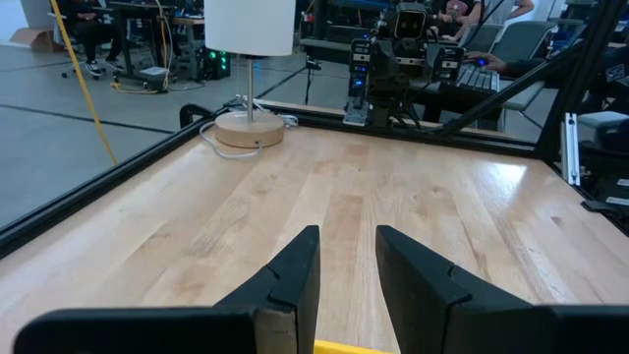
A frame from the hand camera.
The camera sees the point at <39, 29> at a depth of 4876 millimetres.
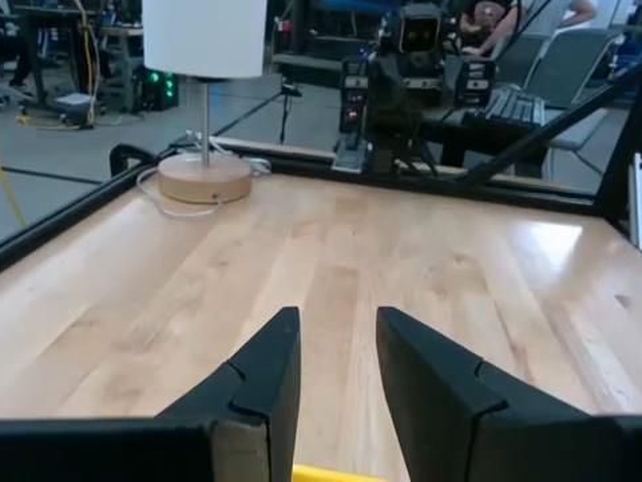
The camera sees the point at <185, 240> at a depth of 506 millimetres.
